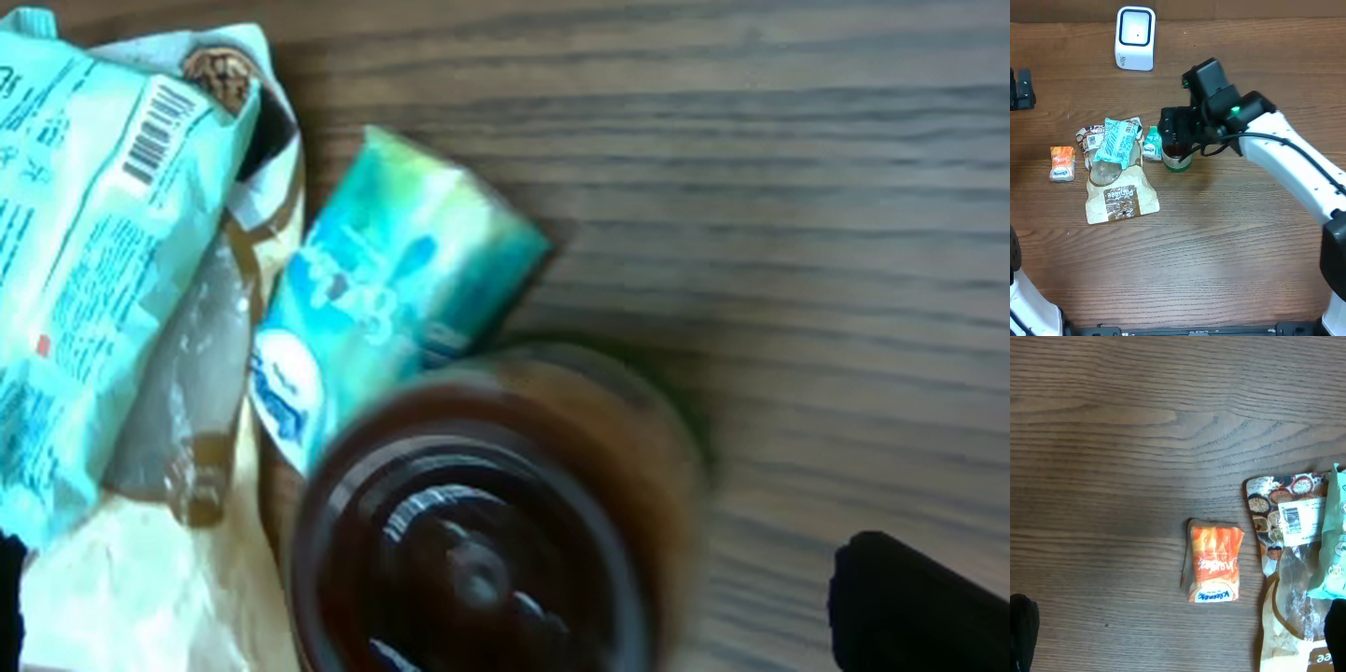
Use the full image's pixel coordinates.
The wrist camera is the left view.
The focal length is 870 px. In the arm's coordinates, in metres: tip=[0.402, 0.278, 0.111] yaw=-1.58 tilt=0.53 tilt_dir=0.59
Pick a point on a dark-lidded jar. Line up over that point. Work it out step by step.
Dark-lidded jar: pixel (468, 554)
Going straight down, the gripper lands at: (519, 494)
Offset right in the picture ≈ -0.007 m
Offset up in the picture ≈ -0.010 m
Picture right, in the arm's axes = (cos(yaw), sin(yaw)) = (cos(-1.58), sin(-1.58)) = (-0.009, -1.000)
Picture up, in the arm's axes = (-sin(yaw), cos(yaw)) = (1.000, -0.009)
Move = offset right · picture right + offset up · picture up = -0.007 · (-0.009, -1.000) + (-0.010) · (1.000, -0.009) = (-0.010, 0.007) m
Target = tip + move = (0.402, 0.278) + (-0.010, 0.007) = (0.392, 0.285) m
Distance to move = √((-0.010)² + 0.007²) = 0.012 m
Already lined up (within 0.02 m)? 0.012 < 0.02, so yes
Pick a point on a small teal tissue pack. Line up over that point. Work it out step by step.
Small teal tissue pack: pixel (390, 287)
Going straight down, the gripper lands at: (519, 494)
Offset right in the picture ≈ -0.040 m
Offset up in the picture ≈ 0.029 m
Picture right, in the arm's axes = (cos(yaw), sin(yaw)) = (cos(-1.58), sin(-1.58)) = (-0.009, -1.000)
Picture up, in the arm's axes = (-sin(yaw), cos(yaw)) = (1.000, -0.009)
Move = offset right · picture right + offset up · picture up = -0.040 · (-0.009, -1.000) + 0.029 · (1.000, -0.009) = (0.029, 0.040) m
Target = tip + move = (0.402, 0.278) + (0.029, 0.040) = (0.431, 0.318) m
Distance to move = √(0.029² + 0.040²) = 0.049 m
Already lined up (within 0.02 m)? 0.049 ≥ 0.02, so no
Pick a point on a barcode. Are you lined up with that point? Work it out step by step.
Barcode: pixel (160, 134)
Going straight down, the gripper lands at: (519, 494)
Offset right in the picture ≈ -0.099 m
Offset up in the picture ≈ 0.064 m
Picture right, in the arm's axes = (cos(yaw), sin(yaw)) = (cos(-1.58), sin(-1.58)) = (-0.009, -1.000)
Picture up, in the arm's axes = (-sin(yaw), cos(yaw)) = (1.000, -0.009)
Move = offset right · picture right + offset up · picture up = -0.099 · (-0.009, -1.000) + 0.064 · (1.000, -0.009) = (0.065, 0.098) m
Target = tip + move = (0.402, 0.278) + (0.065, 0.098) = (0.467, 0.376) m
Distance to move = √(0.065² + 0.098²) = 0.118 m
Lined up (within 0.02 m)? 0.118 ≥ 0.02, so no
